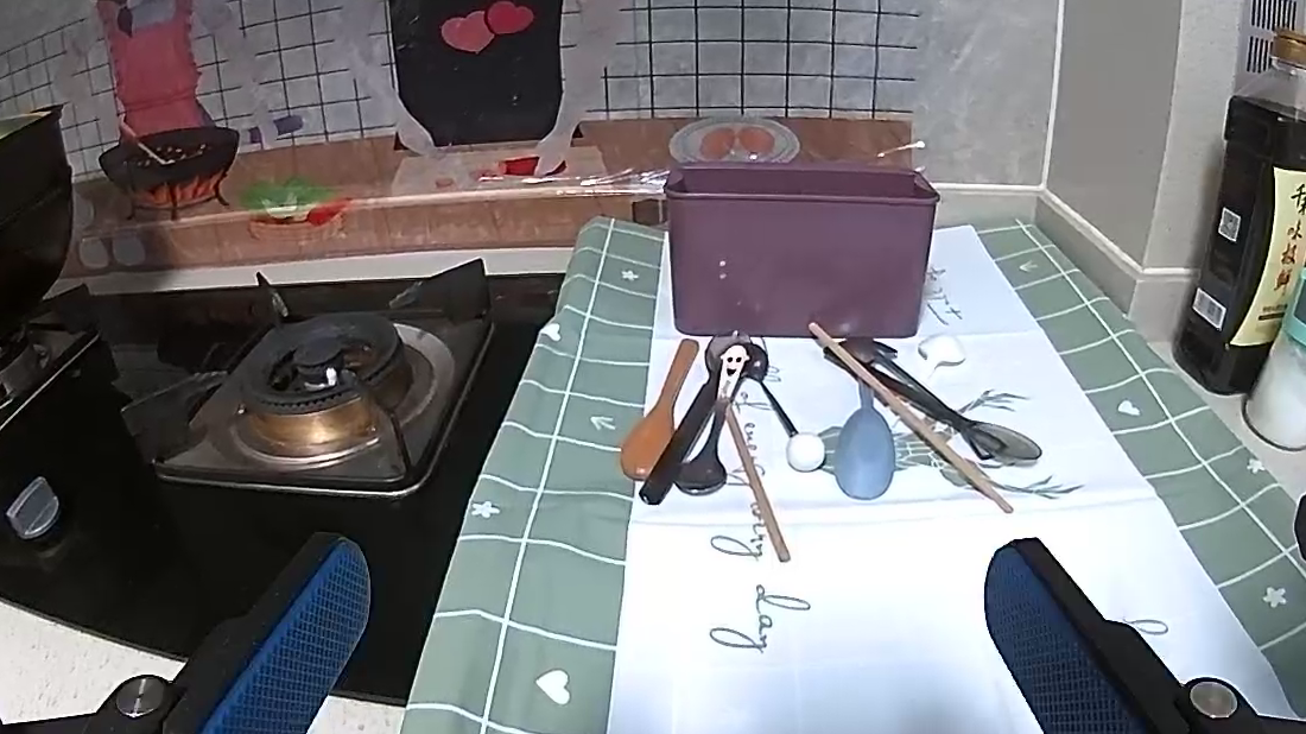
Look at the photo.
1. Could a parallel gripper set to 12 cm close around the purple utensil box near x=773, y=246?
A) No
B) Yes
A
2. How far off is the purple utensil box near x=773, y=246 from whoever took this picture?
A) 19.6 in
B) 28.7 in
A
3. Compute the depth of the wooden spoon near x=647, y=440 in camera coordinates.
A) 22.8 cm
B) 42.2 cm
B
